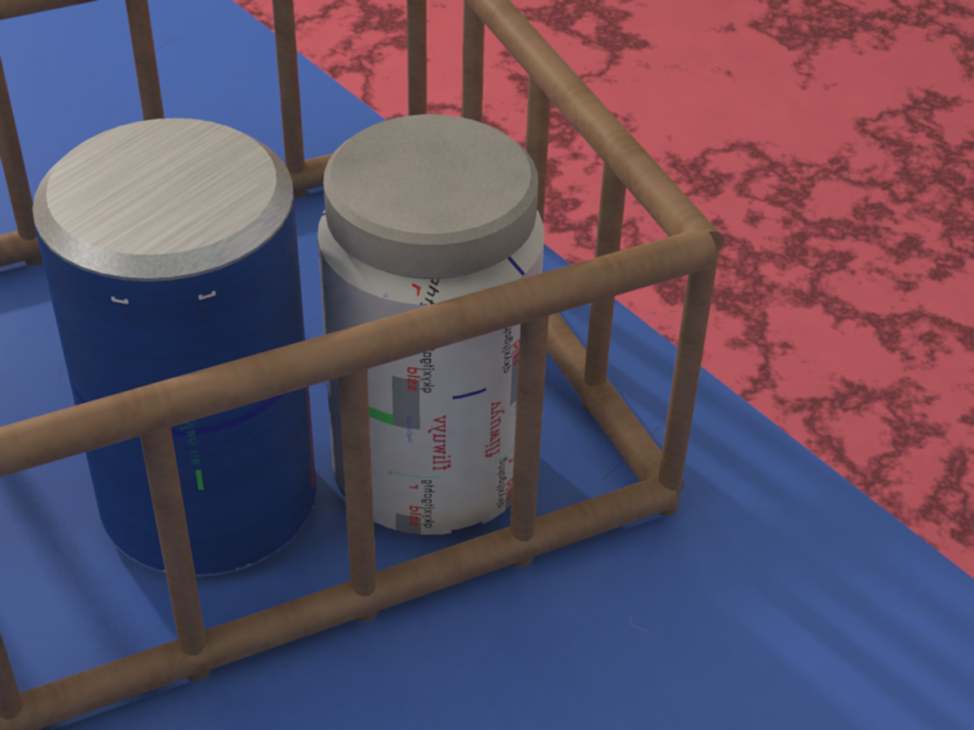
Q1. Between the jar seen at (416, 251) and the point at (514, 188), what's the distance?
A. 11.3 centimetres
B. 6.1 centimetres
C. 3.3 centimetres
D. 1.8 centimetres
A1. C

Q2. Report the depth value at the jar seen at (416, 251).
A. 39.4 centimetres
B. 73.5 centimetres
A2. A

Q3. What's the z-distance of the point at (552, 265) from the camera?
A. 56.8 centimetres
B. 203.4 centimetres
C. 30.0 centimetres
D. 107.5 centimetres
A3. A

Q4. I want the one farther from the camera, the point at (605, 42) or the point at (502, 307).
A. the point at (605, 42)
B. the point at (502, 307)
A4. A

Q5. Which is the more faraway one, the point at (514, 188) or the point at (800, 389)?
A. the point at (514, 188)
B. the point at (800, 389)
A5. B

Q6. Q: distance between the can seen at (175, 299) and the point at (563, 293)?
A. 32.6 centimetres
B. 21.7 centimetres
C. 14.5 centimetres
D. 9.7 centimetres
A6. D

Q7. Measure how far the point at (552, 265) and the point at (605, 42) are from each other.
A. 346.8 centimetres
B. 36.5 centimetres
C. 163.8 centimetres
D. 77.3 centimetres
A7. C

